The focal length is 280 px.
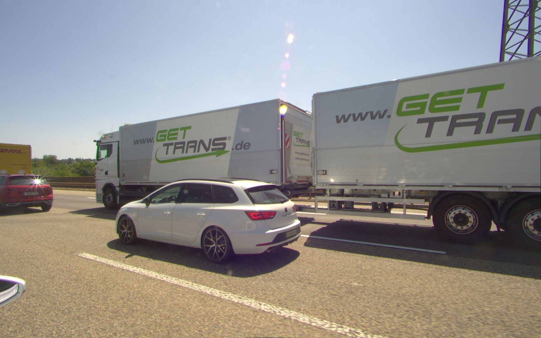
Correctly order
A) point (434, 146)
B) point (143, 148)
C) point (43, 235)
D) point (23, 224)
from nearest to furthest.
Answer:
point (434, 146), point (43, 235), point (23, 224), point (143, 148)

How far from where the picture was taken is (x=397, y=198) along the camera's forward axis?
675 centimetres

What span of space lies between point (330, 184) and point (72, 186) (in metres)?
37.0

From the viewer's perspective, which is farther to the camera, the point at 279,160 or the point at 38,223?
the point at 38,223

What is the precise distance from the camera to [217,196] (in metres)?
5.04

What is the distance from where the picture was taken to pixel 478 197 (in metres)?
6.20

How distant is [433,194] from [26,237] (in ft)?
33.1

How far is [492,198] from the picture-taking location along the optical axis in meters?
6.09

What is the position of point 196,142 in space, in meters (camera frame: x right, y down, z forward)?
(-2.66, -1.11, 9.95)

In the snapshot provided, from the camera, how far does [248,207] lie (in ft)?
15.2

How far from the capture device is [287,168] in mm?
8169

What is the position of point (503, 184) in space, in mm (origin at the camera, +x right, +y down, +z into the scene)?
(4779, 198, 5677)

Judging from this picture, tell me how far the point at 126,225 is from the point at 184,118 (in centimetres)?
510

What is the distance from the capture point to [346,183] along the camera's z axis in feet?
23.3

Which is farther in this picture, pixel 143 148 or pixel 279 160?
pixel 143 148

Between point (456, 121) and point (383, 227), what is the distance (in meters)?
3.33

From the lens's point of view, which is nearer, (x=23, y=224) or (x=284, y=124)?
(x=284, y=124)

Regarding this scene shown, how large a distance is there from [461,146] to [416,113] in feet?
3.77

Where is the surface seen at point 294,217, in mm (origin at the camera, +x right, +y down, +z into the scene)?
(444, 764, 5134)

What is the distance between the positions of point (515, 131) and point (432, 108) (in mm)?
1523

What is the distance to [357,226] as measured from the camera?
8.19 metres

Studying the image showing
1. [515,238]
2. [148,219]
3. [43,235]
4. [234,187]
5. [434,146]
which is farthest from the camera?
[43,235]

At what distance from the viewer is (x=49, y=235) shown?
7097 millimetres
